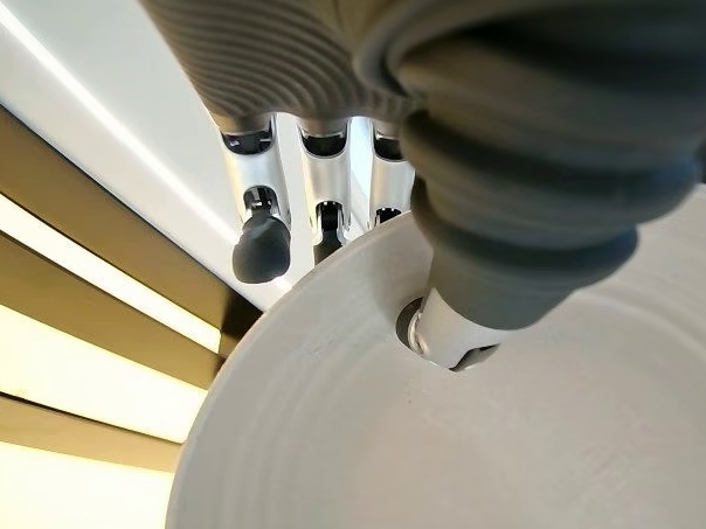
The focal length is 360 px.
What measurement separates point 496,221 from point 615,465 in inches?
4.75

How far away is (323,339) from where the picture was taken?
114 mm

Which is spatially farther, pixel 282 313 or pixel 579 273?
pixel 282 313

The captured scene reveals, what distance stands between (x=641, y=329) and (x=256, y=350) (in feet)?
0.433

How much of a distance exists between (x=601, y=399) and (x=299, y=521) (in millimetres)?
115

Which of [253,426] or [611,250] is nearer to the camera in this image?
[611,250]

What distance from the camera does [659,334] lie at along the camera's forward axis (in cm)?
12.9

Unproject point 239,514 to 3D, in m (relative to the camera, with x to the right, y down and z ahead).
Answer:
(-0.035, 0.078, 0.112)

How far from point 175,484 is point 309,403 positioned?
0.043 meters

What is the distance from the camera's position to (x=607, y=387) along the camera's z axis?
13.1 cm

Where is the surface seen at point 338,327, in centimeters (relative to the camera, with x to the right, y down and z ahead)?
(-0.4, 2.0, 11.4)

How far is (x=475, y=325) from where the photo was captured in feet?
0.274

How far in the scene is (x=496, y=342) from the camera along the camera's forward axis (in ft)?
0.301

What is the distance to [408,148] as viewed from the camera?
0.223 ft

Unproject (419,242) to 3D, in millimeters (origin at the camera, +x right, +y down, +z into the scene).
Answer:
(19, -6, 104)

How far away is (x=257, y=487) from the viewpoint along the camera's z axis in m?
0.115

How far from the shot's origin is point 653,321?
0.422ft

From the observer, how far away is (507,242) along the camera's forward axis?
0.211 ft

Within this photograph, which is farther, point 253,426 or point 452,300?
point 253,426

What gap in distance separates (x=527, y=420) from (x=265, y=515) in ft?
0.315
